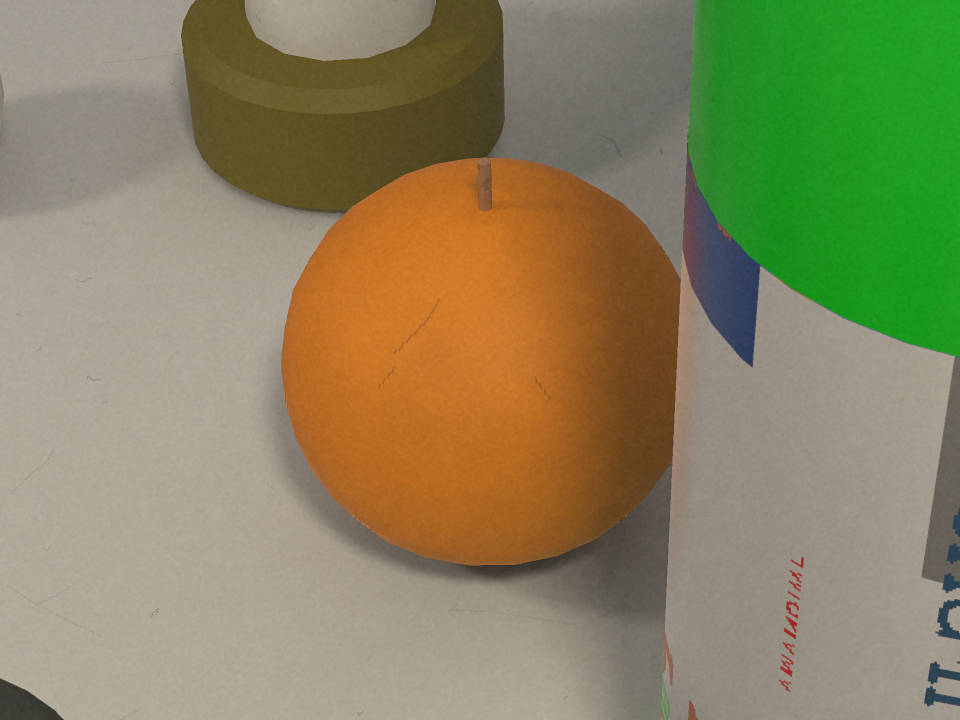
* **pixel (876, 227) depth (from camera):** 24.2 cm.
* **pixel (513, 501) minus pixel (788, 690) depth:** 10.4 cm.
* **dist pixel (679, 207) to pixel (788, 690):** 24.7 cm.
* **sensor-to-pixel (793, 516) distance:** 27.6 cm.
* **camera-nearest of pixel (499, 207) and pixel (679, 207):** Pixel (499, 207).
